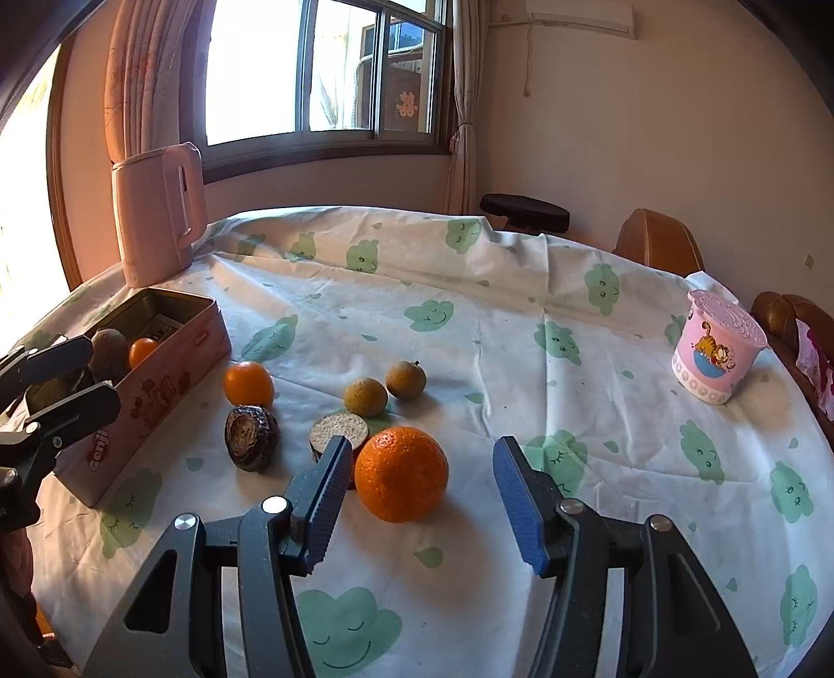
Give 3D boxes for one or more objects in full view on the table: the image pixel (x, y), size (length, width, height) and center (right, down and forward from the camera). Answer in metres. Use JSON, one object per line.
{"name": "orange fruit", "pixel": [401, 474], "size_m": [0.040, 0.036, 0.039], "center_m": [-0.007, 0.069, 0.139]}
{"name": "dark purple round object", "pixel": [252, 433], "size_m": [0.037, 0.034, 0.025], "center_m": [-0.096, 0.058, 0.160]}

